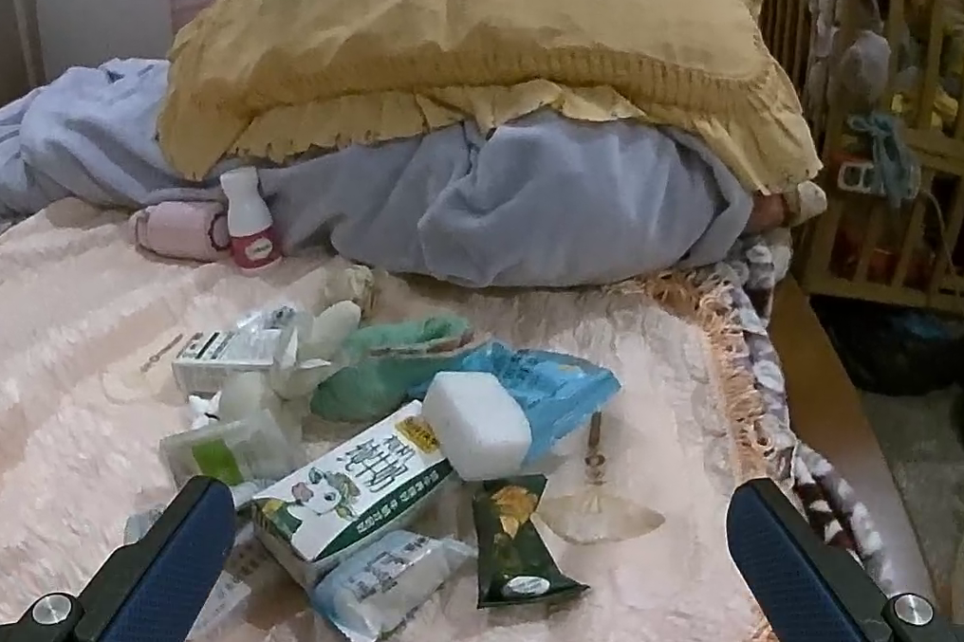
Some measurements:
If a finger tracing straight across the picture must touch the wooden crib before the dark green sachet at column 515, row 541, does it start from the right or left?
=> right
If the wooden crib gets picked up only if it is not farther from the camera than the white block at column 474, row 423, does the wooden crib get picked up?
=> no
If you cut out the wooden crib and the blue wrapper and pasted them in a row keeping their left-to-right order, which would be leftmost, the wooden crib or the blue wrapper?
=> the blue wrapper
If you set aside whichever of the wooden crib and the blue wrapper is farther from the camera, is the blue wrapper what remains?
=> yes
